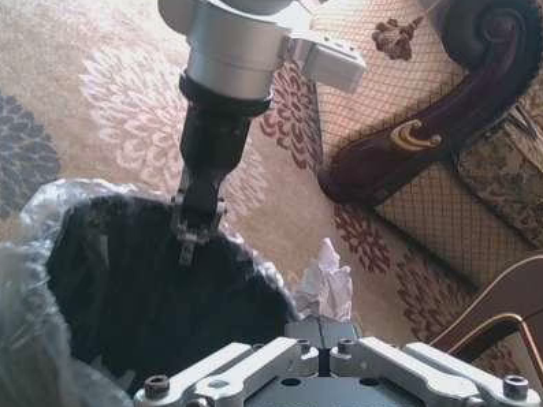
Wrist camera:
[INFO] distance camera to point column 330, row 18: 184.0cm
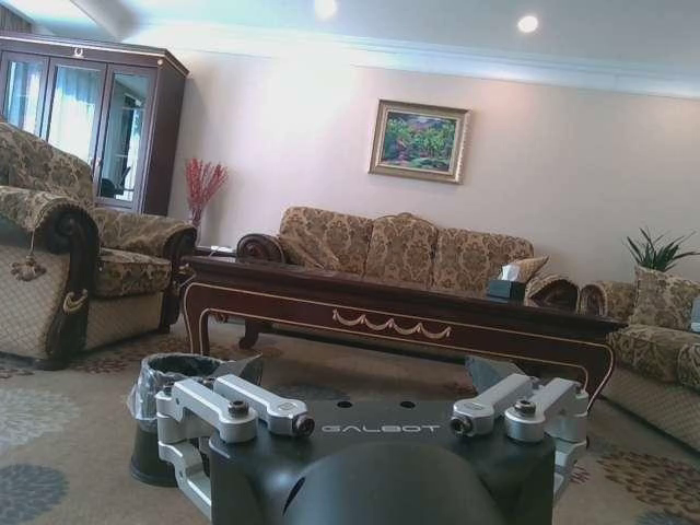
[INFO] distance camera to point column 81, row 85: 362.6cm
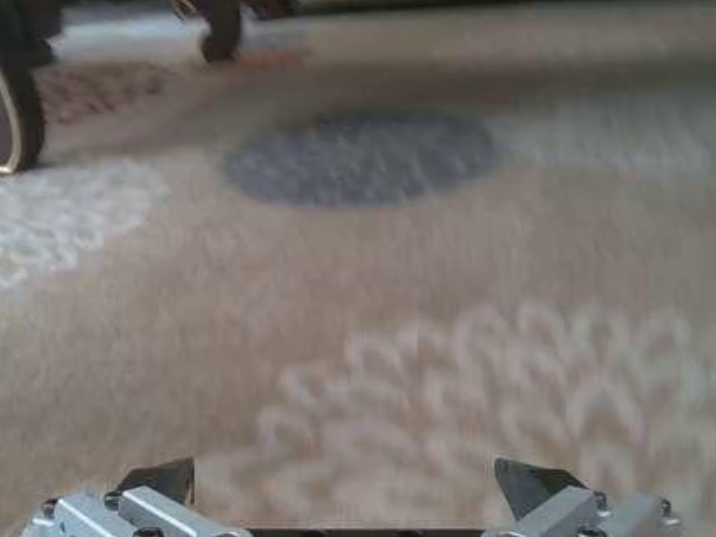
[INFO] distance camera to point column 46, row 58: 163.7cm
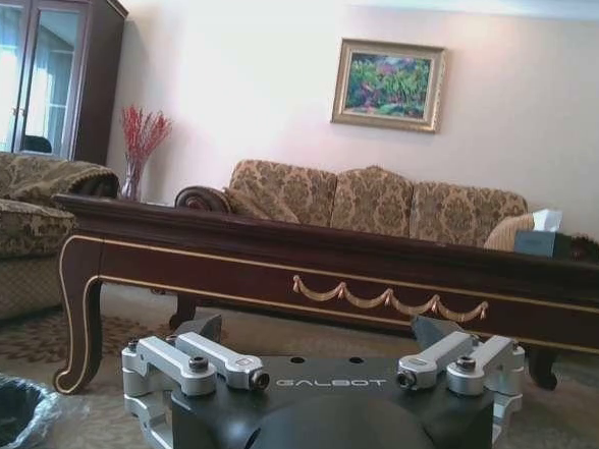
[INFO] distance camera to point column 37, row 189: 164.3cm
